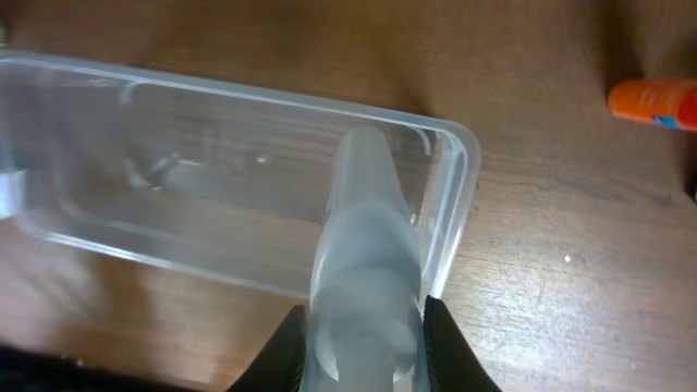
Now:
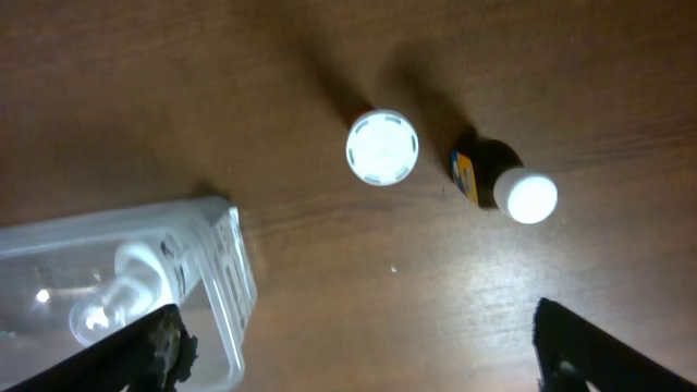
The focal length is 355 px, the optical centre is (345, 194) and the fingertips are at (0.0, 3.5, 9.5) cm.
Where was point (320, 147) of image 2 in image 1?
[562, 105]
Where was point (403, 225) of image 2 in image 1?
[603, 218]
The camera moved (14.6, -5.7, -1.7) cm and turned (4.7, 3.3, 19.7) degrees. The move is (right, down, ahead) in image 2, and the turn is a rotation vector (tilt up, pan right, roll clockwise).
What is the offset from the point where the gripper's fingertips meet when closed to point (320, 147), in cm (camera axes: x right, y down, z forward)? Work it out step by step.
Match in image 1: (562, 105)
Lens distortion: small
Corrected for the turn = (562, 105) rotated by (-4.7, -3.3, -19.7) degrees = (495, 77)
Shift in x = 495 - 320 = 175 px
Pixels from centre = 495 - 345 = 150 px
Depth = (focal length * move right - pixels from centre * move ahead) / shift = (355 * 14.6 - 150 * (-1.7)) / 175 = (5183 - (-255)) / 175 = 5438 / 175 = 31.1 cm
Right of the camera = (x - centre x) * depth / focal length = (320 - 345) * 31.1 / 355 = -2.2 cm
Down from the camera = (y - centre y) * depth / focal length = (147 - 194) * 31.1 / 355 = -4.1 cm
From the fingertips = (right, down, depth) - fingertips = (-2.2, -4.1, 31.1) - (0.0, 3.5, 9.5) = (-2.2, -7.6, 21.6) cm
Between the fingers? no
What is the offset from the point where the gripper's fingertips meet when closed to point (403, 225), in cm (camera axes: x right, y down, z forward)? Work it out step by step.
Match in image 1: (603, 218)
Lens distortion: small
Corrected for the turn = (603, 218) rotated by (-4.7, -3.3, -19.7) degrees = (571, 164)
Shift in x = 571 - 403 = 168 px
Pixels from centre = 571 - 345 = 226 px
Depth = (focal length * move right - pixels from centre * move ahead) / shift = (355 * 14.6 - 226 * (-1.7)) / 168 = (5183 - (-384.2)) / 168 = 5567.2 / 168 = 33.1 cm
Right of the camera = (x - centre x) * depth / focal length = (403 - 345) * 33.1 / 355 = 5.4 cm
Down from the camera = (y - centre y) * depth / focal length = (225 - 194) * 33.1 / 355 = 2.9 cm
From the fingertips = (right, down, depth) - fingertips = (5.4, 2.9, 33.1) - (0.0, 3.5, 9.5) = (5.4, -0.6, 23.6) cm
Between the fingers? no
